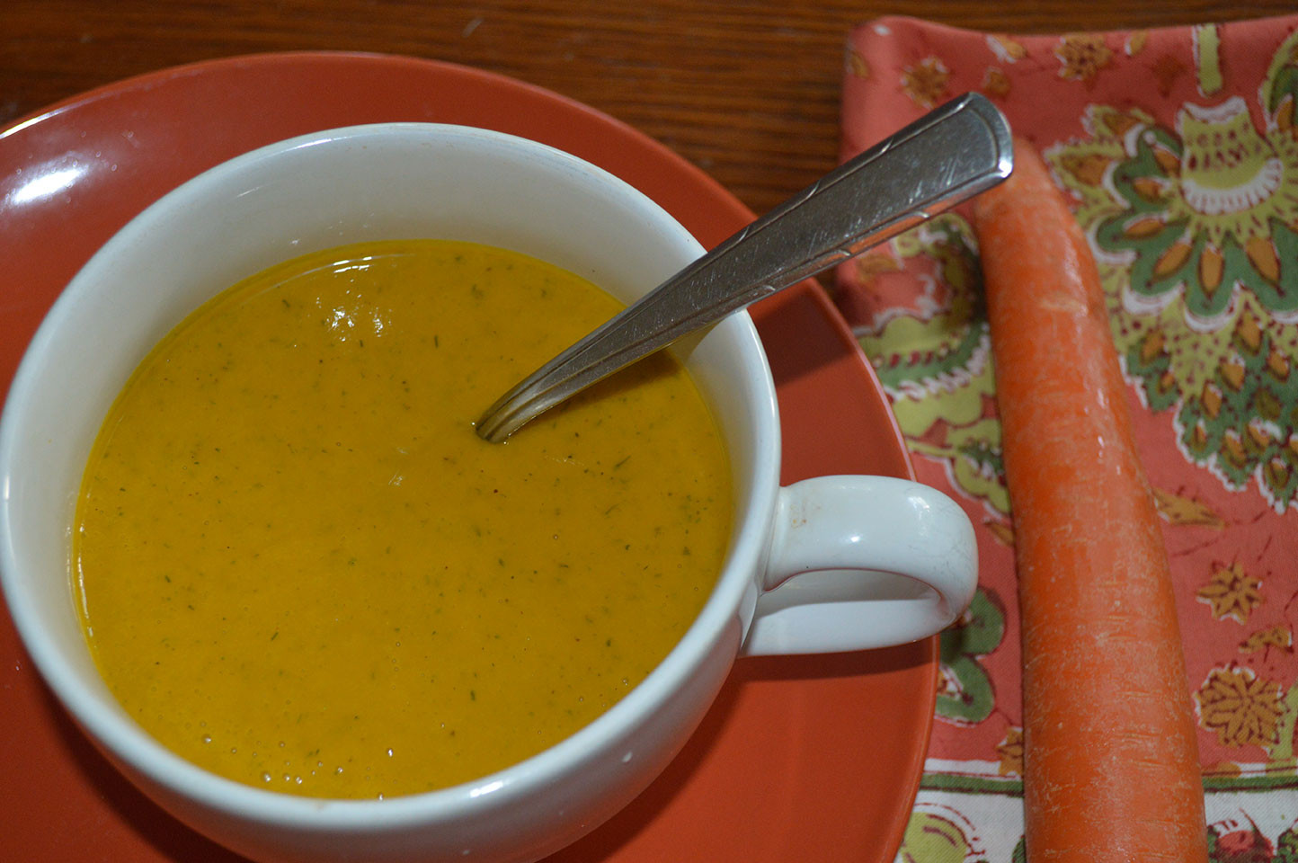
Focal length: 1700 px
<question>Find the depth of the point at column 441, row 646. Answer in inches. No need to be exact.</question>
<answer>10 in.</answer>
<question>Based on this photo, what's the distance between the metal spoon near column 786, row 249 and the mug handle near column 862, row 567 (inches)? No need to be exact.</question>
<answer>2 in.</answer>
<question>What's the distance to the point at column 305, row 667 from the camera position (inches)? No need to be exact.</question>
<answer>10 in.</answer>
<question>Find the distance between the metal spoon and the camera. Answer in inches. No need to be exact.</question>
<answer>10 in.</answer>
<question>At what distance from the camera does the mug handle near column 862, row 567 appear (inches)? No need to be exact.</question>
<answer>10 in.</answer>
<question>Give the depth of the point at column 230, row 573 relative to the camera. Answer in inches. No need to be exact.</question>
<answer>11 in.</answer>
